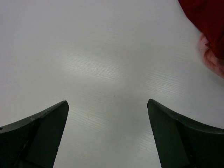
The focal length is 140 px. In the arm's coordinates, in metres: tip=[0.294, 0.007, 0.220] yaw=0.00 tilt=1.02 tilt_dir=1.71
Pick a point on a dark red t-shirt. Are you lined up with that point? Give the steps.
Dark red t-shirt: pixel (206, 21)
Spot straight below the gripper: (128, 103)
Error right in the picture ≈ 0.168 m
Error up in the picture ≈ 0.162 m
Picture right, in the arm's axes = (cos(yaw), sin(yaw)) = (cos(0.00), sin(0.00)) = (1.000, 0.000)
Picture up, in the arm's axes = (-sin(yaw), cos(yaw)) = (0.000, 1.000)
Move = error right * picture right + error up * picture up = 0.168 * (1.000, 0.000) + 0.162 * (0.000, 1.000) = (0.168, 0.162) m
New position = tip + move = (0.294, 0.007) + (0.168, 0.162) = (0.462, 0.169) m
Length of the move = sqrt(0.168^2 + 0.162^2) = 0.233 m
Lined up (within 0.02 m)? 0.233 >= 0.02, so no
